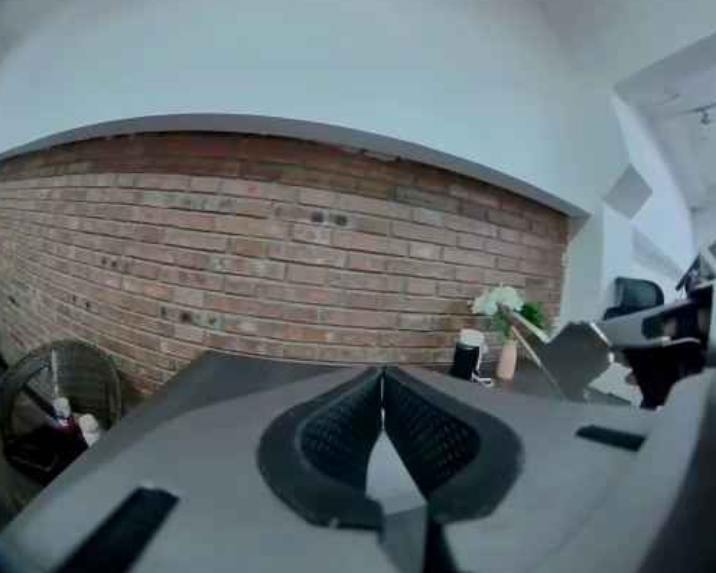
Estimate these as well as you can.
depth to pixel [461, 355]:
59.2 centimetres
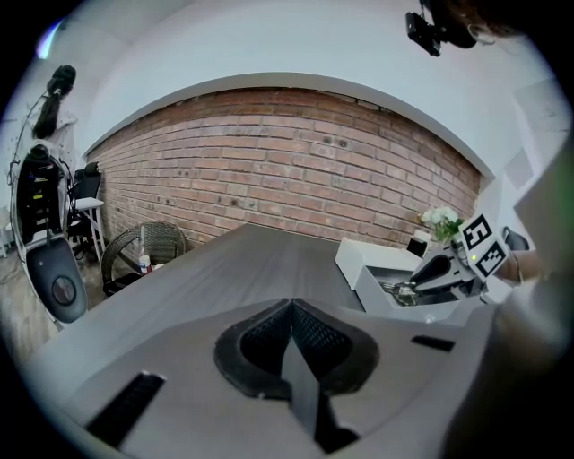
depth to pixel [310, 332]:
7.7 centimetres
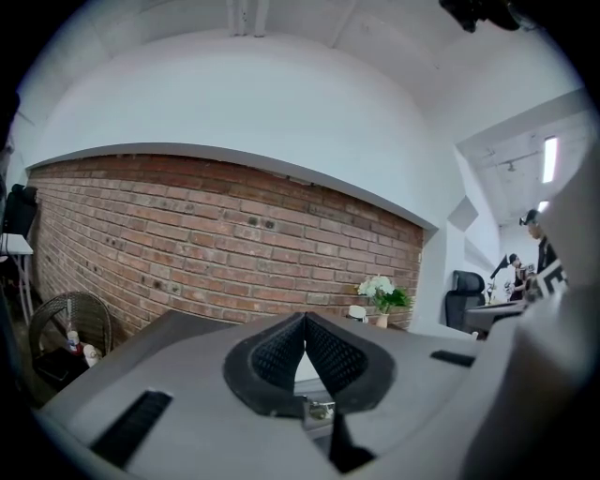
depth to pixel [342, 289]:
66.6 centimetres
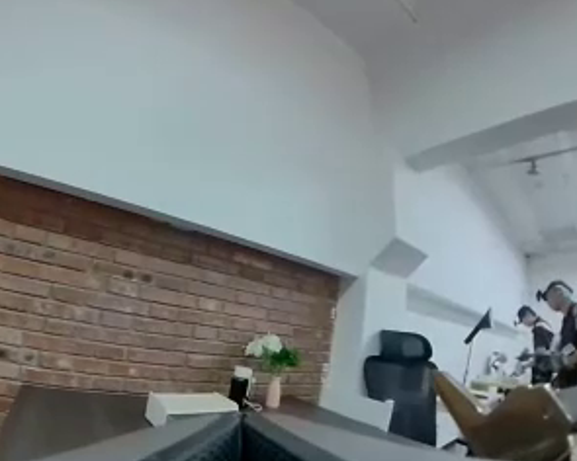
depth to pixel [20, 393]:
56.0 centimetres
